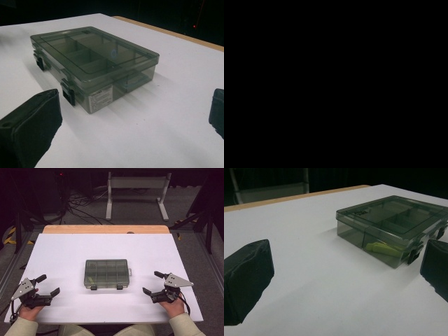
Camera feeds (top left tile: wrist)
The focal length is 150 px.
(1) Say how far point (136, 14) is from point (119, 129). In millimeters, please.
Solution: Close to 1435mm.
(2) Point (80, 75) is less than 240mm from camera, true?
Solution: Yes
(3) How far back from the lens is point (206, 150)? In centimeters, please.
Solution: Approximately 15.2cm.
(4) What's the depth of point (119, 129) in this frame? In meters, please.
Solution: Looks like 0.176m.
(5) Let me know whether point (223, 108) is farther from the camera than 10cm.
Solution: No
